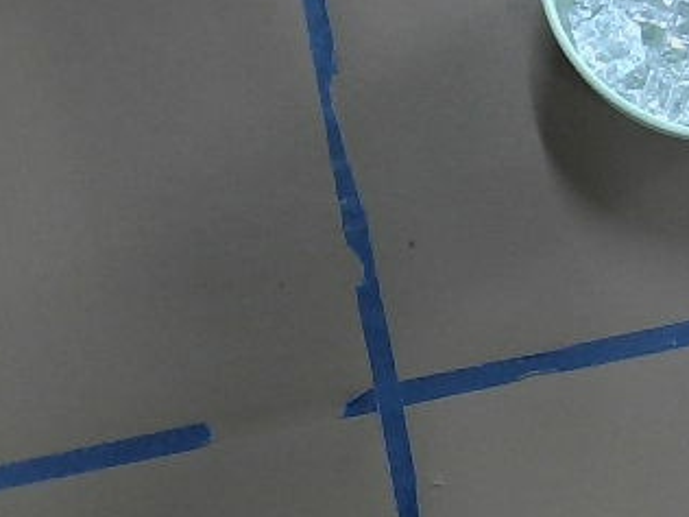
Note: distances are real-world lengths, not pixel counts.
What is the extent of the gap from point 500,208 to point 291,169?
3.39 inches

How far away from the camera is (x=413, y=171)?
40.6cm

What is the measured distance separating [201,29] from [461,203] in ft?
0.427

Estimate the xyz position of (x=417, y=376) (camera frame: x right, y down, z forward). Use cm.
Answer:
(2.9, 4.6, 39.5)

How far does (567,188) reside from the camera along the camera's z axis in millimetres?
394

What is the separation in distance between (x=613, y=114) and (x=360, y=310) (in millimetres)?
128

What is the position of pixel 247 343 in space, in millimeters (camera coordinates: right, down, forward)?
(-38, 34, 409)

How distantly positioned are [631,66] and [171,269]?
0.197m

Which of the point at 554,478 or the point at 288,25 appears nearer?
the point at 554,478

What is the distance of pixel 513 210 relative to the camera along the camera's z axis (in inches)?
15.62

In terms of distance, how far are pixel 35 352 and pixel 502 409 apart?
18.9 centimetres

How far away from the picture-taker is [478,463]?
0.387 meters

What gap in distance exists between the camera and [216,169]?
42.0 centimetres

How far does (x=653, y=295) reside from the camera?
0.383 meters

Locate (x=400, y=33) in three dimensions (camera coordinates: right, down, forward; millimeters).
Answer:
(23, -91, 414)

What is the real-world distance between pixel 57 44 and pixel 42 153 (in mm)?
46

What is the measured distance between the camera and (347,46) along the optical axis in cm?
41.7

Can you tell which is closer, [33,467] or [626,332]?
[626,332]

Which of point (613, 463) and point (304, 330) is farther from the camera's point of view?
point (304, 330)

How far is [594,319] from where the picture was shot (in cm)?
38.5

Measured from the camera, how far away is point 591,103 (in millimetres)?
397
